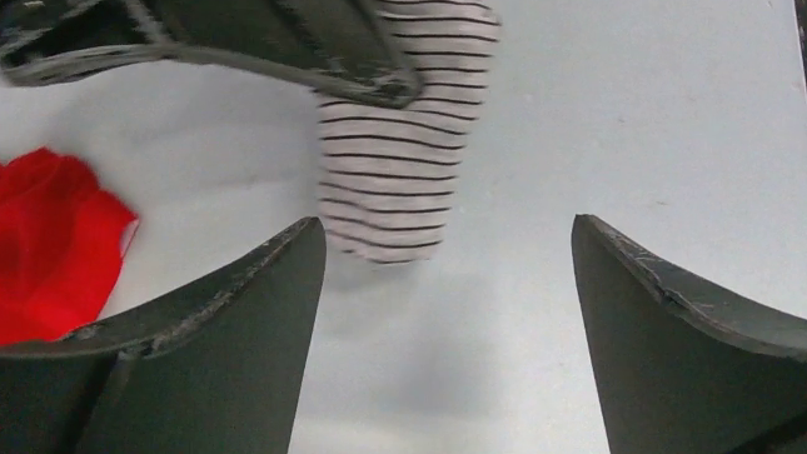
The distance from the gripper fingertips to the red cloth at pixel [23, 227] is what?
~290 millimeters
